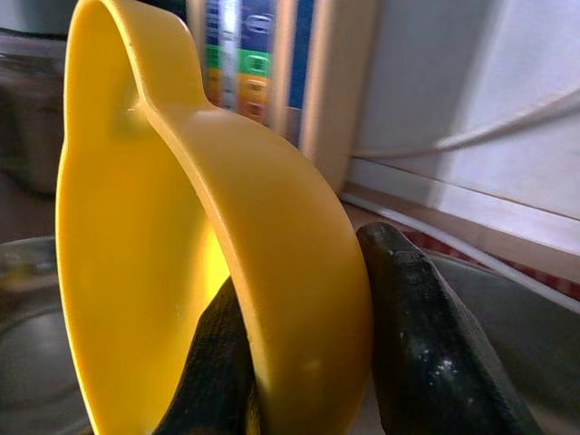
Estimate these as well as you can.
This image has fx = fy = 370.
the surface at (x=483, y=50) or the surface at (x=127, y=42) in front:
the surface at (x=127, y=42)
the surface at (x=483, y=200) camera distance:
0.402 m
straight-line distance the surface at (x=127, y=42) to the surface at (x=221, y=226):
0.048 m
the surface at (x=519, y=311) or the surface at (x=221, y=226) farther away:
the surface at (x=519, y=311)
the surface at (x=194, y=151) depth:
0.062 m
the surface at (x=190, y=358) depth (from camera):
0.061 m
